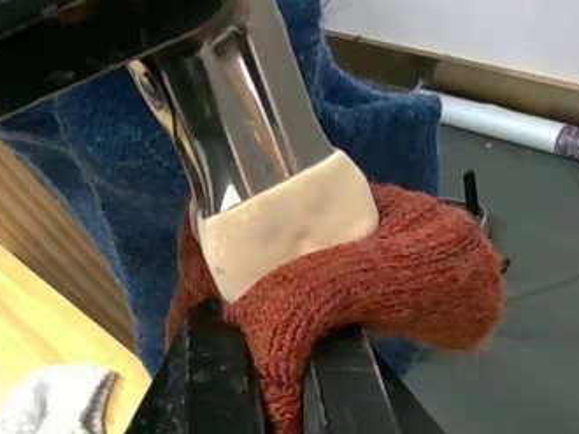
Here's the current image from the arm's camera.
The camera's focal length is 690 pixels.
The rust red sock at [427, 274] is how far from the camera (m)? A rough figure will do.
0.08 m
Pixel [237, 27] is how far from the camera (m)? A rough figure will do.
0.08 m
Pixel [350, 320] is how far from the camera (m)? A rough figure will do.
0.08 m
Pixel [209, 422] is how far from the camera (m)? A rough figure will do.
0.06 m
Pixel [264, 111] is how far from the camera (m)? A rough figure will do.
0.08 m
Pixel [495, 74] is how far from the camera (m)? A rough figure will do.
1.15 m
